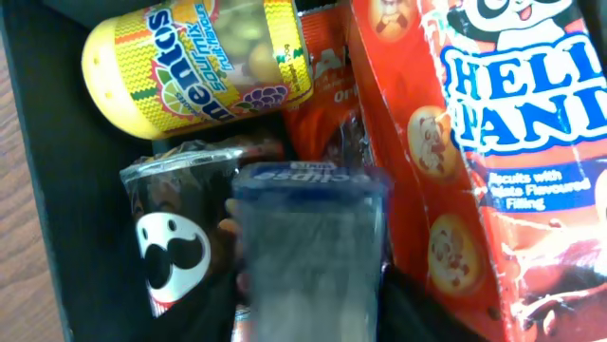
**what's the forward distance to the red Hello Panda box @ x=479, y=70 from the fingertips along the approach axis
In cm, please.**
0.7 cm

**How far ahead of the fingertips is the red sweet bag @ x=325, y=127, measured along the gripper's pointing direction in cm?**
5.4 cm

**How far left or right of the fingertips is the red Hello Panda box @ x=479, y=70 in cm?**
4.3 cm to the right

**Could you tell me how far to the left or right the red sweet bag @ x=325, y=127 is from the fingers in cm?**
0.9 cm to the right

